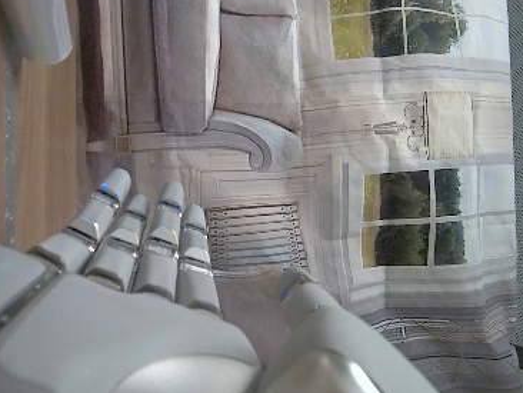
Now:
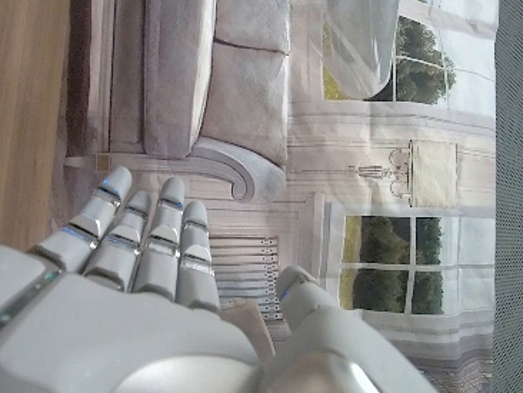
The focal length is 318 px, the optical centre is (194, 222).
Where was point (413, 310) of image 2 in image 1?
[436, 262]
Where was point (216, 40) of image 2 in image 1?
[223, 11]
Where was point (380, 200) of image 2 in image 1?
[398, 156]
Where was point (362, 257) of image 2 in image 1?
[382, 215]
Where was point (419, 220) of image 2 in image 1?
[437, 172]
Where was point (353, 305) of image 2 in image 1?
[376, 262]
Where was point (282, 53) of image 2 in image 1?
[289, 17]
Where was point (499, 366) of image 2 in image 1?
[521, 314]
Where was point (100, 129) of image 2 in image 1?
[118, 112]
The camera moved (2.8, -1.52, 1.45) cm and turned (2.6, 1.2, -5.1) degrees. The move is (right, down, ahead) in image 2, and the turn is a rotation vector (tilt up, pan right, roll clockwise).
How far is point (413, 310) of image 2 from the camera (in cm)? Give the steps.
Same point in image 1: (436, 262)
Lens distortion: small, but non-square pixels can throw off triangulation
Depth ≈ 58.4 cm
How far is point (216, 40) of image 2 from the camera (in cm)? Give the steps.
Same point in image 1: (223, 11)
Lens distortion: small, but non-square pixels can throw off triangulation
Depth ≈ 54.6 cm
